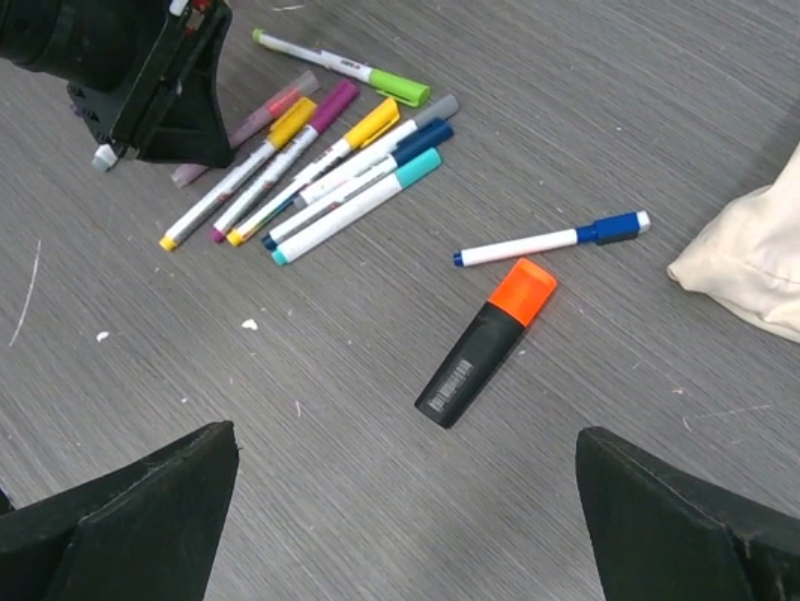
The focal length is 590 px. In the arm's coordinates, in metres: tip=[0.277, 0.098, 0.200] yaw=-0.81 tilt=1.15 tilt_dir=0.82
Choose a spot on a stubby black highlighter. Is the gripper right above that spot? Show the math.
Stubby black highlighter: at (521, 293)
Going straight down, the gripper lands at: (458, 489)
Error right in the picture ≈ 0.040 m
Error up in the picture ≈ 0.106 m
Picture right, in the arm's axes = (cos(yaw), sin(yaw)) = (cos(-0.81), sin(-0.81)) = (0.689, -0.724)
Picture up, in the arm's axes = (-sin(yaw), cos(yaw)) = (0.724, 0.689)
Move = error right × picture right + error up × picture up = 0.040 × (0.689, -0.724) + 0.106 × (0.724, 0.689) = (0.104, 0.044) m
Target = tip + move = (0.277, 0.098) + (0.104, 0.044) = (0.381, 0.142) m
Length of the move = √(0.104² + 0.044²) = 0.113 m
Lined up (within 0.02 m)? 0.113 ≥ 0.02, so no
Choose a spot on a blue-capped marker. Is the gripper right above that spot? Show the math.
Blue-capped marker: at (625, 226)
Going straight down, the gripper lands at: (458, 489)
Error right in the picture ≈ 0.099 m
Error up in the picture ≈ 0.143 m
Picture right, in the arm's axes = (cos(yaw), sin(yaw)) = (cos(-0.81), sin(-0.81)) = (0.689, -0.724)
Picture up, in the arm's axes = (-sin(yaw), cos(yaw)) = (0.724, 0.689)
Move = error right × picture right + error up × picture up = 0.099 × (0.689, -0.724) + 0.143 × (0.724, 0.689) = (0.172, 0.027) m
Target = tip + move = (0.277, 0.098) + (0.172, 0.027) = (0.449, 0.125) m
Length of the move = √(0.172² + 0.027²) = 0.174 m
Lined up (within 0.02 m)? 0.174 ≥ 0.02, so no
